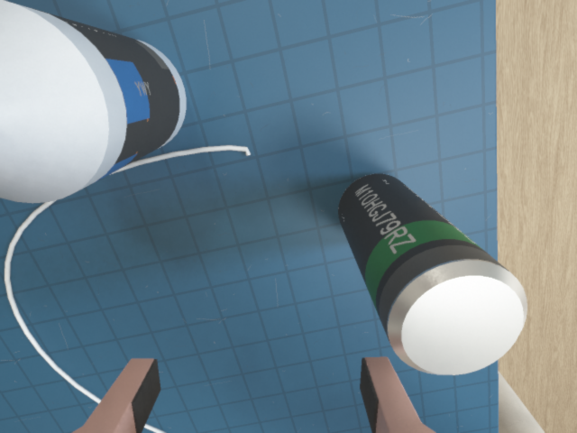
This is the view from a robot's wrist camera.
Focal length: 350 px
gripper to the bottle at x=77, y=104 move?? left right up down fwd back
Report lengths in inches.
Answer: Left 2.3 in; up 4.1 in; forward 0.2 in
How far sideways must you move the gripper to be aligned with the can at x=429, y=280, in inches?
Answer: Right 2.4 in
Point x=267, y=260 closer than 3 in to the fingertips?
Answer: No
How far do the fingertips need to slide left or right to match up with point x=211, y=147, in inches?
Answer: Left 1.5 in
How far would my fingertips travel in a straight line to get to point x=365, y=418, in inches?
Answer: Around 9.7 in
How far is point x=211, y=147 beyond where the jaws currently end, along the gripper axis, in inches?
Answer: Around 4.8 in
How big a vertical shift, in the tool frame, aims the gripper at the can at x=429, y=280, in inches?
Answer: Up 1.7 in
